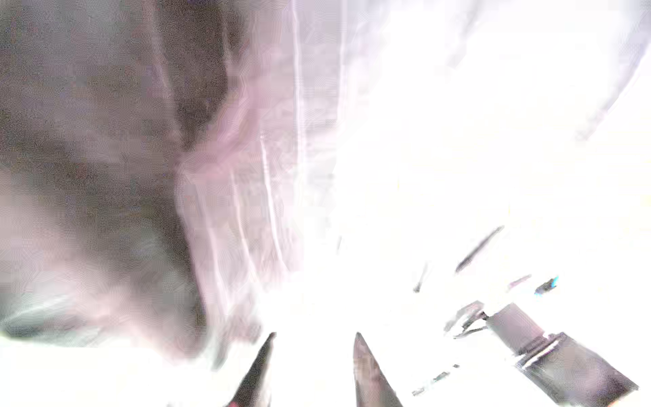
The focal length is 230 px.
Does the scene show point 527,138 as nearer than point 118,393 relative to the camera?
No

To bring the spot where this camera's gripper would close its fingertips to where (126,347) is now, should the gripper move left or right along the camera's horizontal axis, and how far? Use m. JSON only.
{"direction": "left", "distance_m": 0.067}

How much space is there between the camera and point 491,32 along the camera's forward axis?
66mm

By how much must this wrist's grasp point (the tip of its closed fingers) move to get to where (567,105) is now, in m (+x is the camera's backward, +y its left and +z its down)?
(-0.020, -0.126, -0.100)

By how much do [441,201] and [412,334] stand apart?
0.209 meters

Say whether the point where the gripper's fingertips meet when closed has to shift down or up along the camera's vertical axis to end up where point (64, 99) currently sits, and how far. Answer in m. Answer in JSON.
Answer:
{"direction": "up", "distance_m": 0.071}

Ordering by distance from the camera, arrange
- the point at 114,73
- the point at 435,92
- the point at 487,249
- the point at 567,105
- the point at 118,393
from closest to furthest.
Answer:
the point at 114,73 < the point at 435,92 < the point at 118,393 < the point at 567,105 < the point at 487,249

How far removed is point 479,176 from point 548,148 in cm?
5.8

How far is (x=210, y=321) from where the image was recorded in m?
0.094

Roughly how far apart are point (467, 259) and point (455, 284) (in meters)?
0.046

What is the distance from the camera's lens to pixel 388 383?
0.075 meters

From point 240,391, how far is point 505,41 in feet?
0.403

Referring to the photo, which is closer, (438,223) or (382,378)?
(382,378)

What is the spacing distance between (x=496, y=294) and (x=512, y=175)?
28.4cm

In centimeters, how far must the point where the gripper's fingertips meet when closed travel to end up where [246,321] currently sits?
3.4

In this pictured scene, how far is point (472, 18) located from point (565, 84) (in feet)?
0.264

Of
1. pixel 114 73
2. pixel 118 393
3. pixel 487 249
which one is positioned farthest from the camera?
pixel 487 249

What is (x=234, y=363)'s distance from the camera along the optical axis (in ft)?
0.385

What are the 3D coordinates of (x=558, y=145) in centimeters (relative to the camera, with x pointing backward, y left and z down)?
(-14.0, -14.8, -3.8)

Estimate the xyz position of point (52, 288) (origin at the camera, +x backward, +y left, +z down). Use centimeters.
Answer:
(-5.9, 6.9, 1.9)

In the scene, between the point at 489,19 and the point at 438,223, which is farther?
the point at 438,223

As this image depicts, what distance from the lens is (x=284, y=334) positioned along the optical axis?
0.428 feet

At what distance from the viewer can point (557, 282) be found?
44.3 centimetres

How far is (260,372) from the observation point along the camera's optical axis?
0.068m

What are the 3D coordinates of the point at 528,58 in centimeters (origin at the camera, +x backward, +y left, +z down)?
(-8.0, -7.4, -5.0)

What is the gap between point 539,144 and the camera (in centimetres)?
12.9

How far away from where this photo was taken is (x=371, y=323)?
0.187 metres
